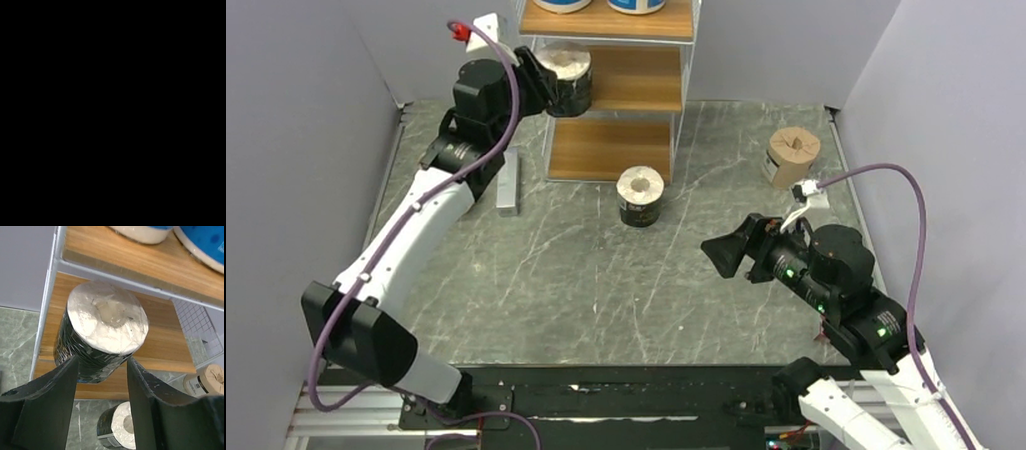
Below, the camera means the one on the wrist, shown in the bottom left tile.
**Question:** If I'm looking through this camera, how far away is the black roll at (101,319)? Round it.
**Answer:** 0.19 m

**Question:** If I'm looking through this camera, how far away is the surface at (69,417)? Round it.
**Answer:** 0.12 m

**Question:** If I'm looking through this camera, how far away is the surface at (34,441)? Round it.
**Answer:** 0.07 m

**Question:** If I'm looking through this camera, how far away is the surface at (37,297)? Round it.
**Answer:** 0.54 m

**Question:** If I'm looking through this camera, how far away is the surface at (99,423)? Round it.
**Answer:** 0.46 m

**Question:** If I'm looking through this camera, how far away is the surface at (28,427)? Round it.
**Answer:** 0.06 m

